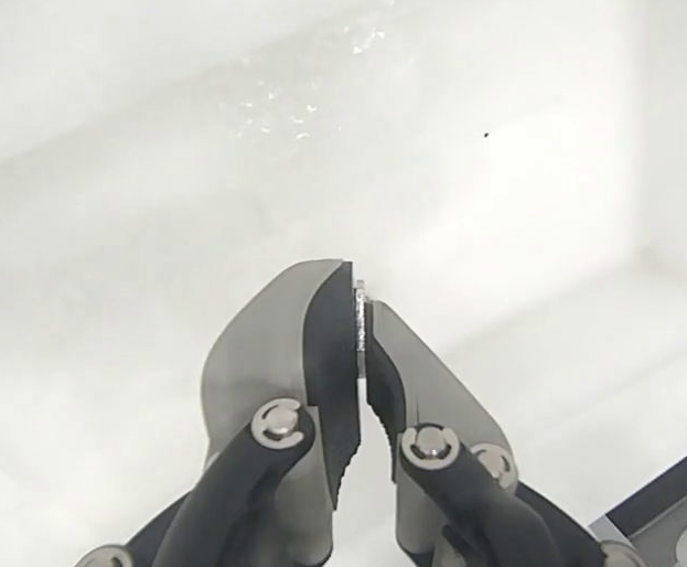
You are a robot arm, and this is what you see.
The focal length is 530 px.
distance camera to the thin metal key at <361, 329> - 13 centimetres
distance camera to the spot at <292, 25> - 12 centimetres
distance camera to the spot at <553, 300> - 19 centimetres
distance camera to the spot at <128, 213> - 13 centimetres
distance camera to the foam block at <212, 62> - 12 centimetres
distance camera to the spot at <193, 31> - 12 centimetres
